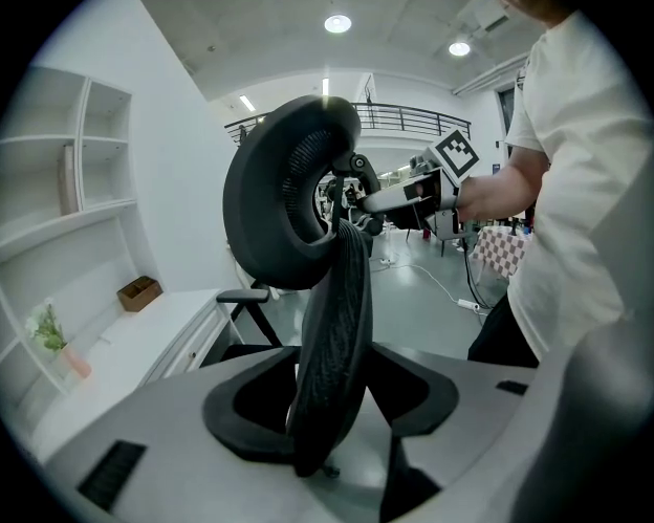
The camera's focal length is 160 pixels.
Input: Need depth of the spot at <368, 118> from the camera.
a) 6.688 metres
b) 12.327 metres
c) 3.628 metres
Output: c
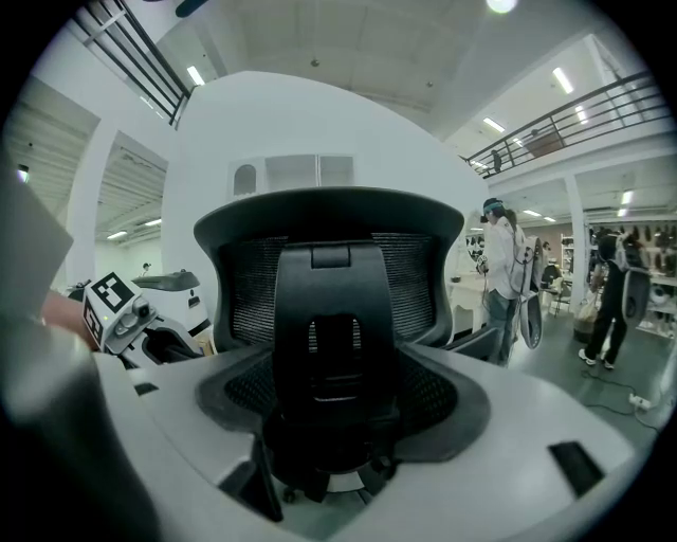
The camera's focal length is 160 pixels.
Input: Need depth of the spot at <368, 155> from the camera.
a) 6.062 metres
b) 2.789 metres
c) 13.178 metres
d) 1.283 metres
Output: d
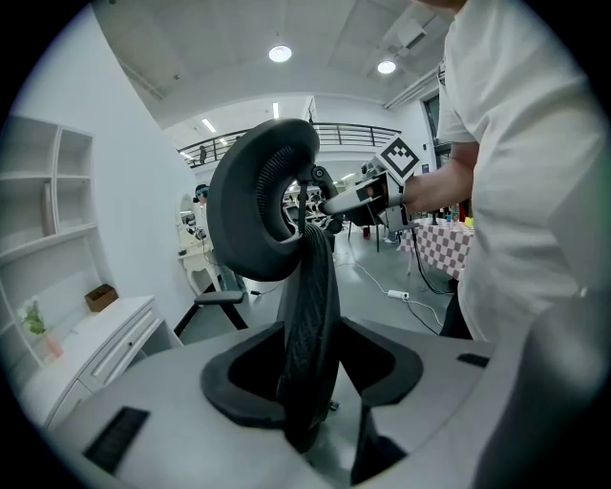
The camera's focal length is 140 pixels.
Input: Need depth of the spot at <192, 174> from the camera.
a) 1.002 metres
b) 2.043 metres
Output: b
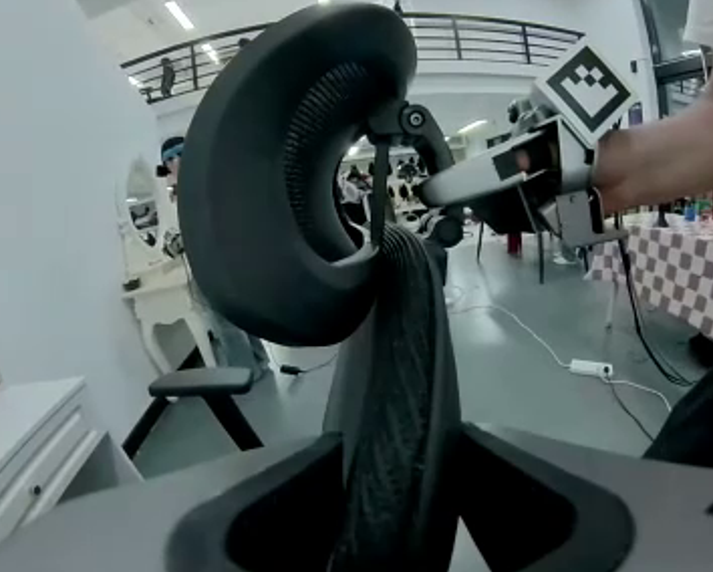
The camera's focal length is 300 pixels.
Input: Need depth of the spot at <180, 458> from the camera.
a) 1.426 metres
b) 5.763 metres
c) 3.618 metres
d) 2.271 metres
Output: a
